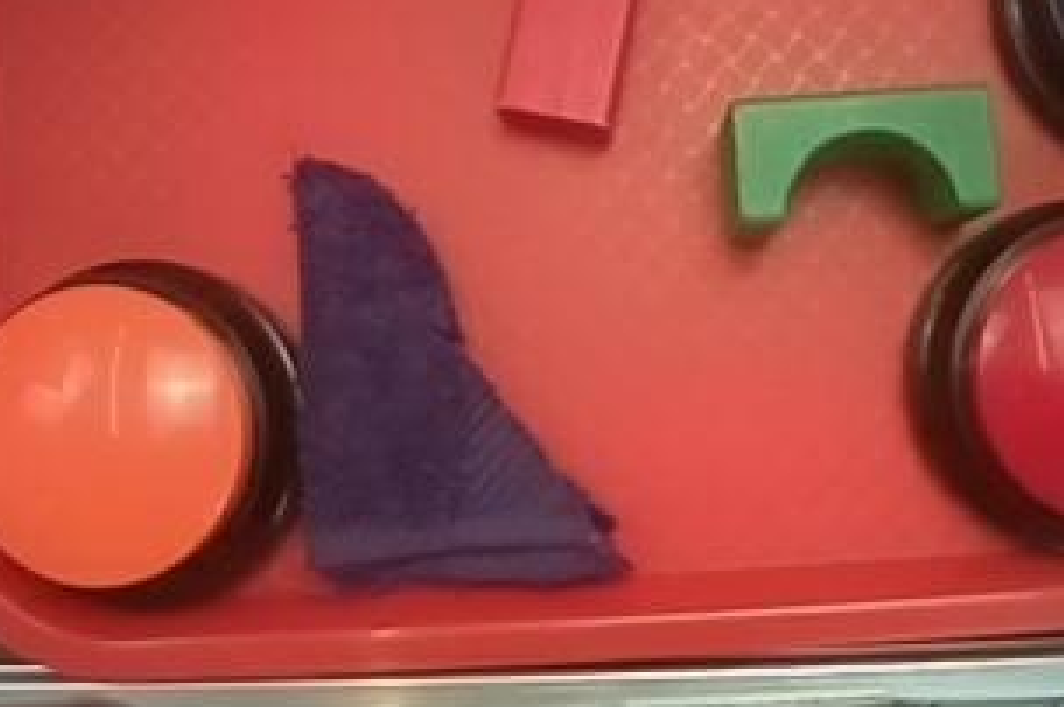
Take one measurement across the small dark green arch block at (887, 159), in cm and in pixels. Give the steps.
Actual size ≈ 6.3 cm
Edges: (730, 170), (999, 152)
Apparent size = √((999 - 730)² + (170 - 152)²) = 270 px
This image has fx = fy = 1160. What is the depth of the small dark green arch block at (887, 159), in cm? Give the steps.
Depth = focal length · actual size / apparent size = 1160 · 6.3 / 270 = 27.1 cm
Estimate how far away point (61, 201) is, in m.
0.29
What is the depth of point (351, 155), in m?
0.30
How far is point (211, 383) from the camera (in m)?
0.26
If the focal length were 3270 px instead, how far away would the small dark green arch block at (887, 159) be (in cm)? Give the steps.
Depth = focal length · actual size / apparent size = 3270 · 6.3 / 270 = 76.3 cm
